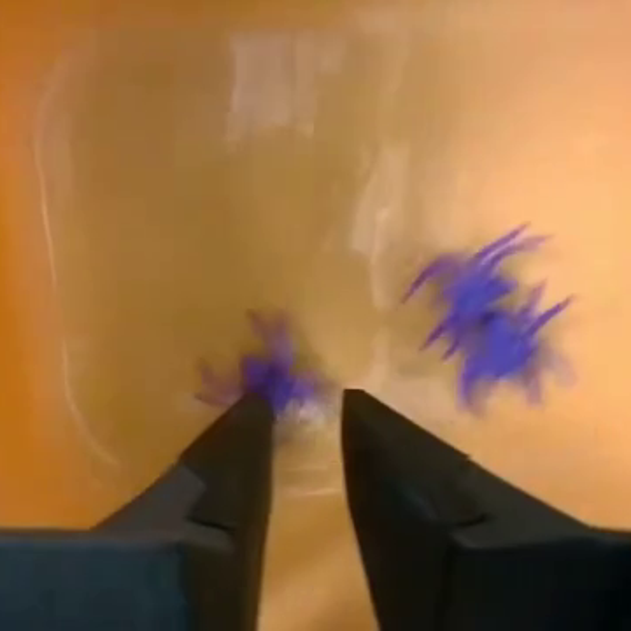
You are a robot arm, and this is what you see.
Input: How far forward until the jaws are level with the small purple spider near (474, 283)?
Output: 25 millimetres along the approach axis.
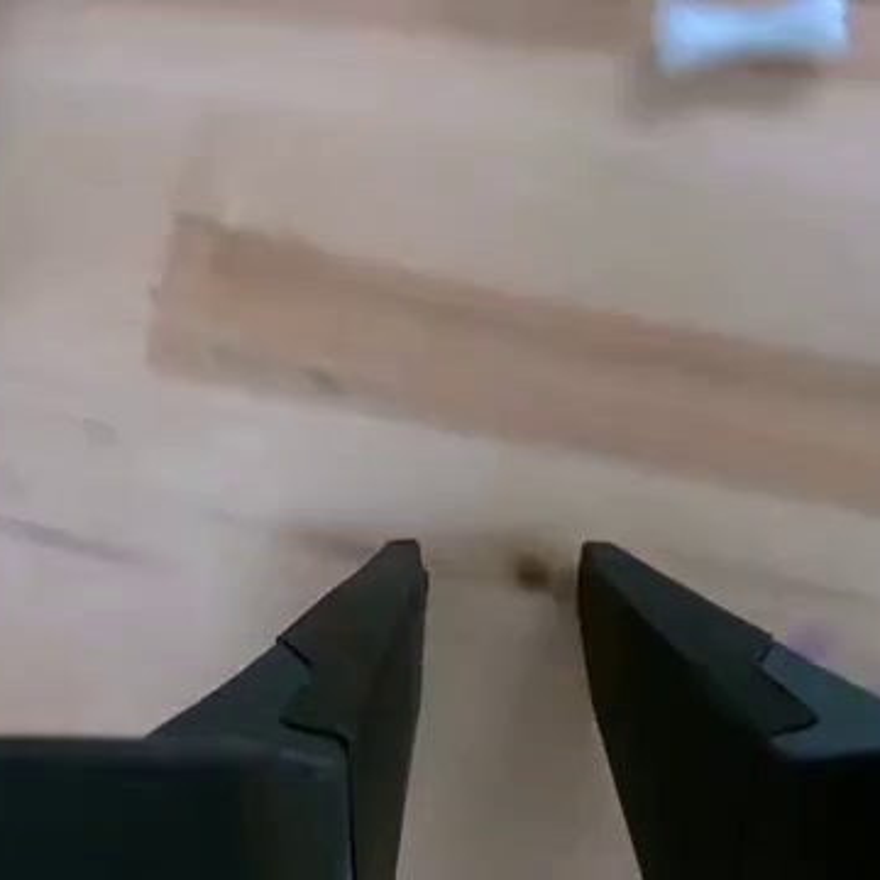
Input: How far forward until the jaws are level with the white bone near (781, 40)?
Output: 19 millimetres along the approach axis.
